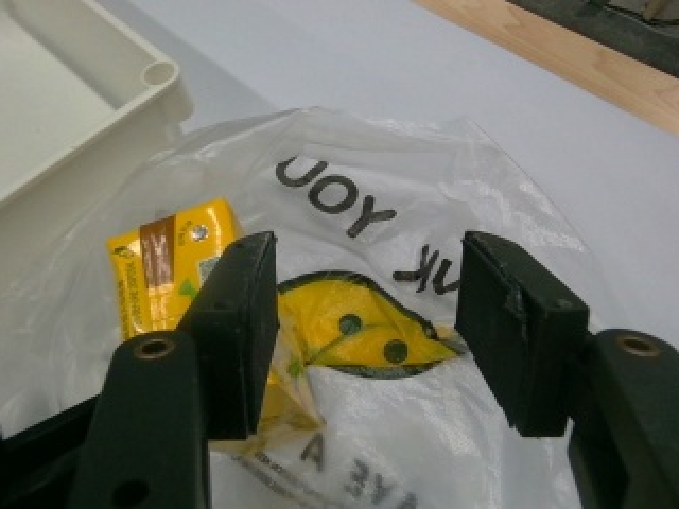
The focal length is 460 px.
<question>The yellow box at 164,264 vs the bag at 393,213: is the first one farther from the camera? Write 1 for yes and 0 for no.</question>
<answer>0</answer>
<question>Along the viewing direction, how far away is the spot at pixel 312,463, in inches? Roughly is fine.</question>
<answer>8</answer>
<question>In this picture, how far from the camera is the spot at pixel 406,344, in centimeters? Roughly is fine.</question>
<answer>23</answer>
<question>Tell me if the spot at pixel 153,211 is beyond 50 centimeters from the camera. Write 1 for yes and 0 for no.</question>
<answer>0</answer>
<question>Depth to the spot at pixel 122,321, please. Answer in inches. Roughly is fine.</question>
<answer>5</answer>
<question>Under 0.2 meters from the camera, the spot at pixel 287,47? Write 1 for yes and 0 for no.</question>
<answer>0</answer>
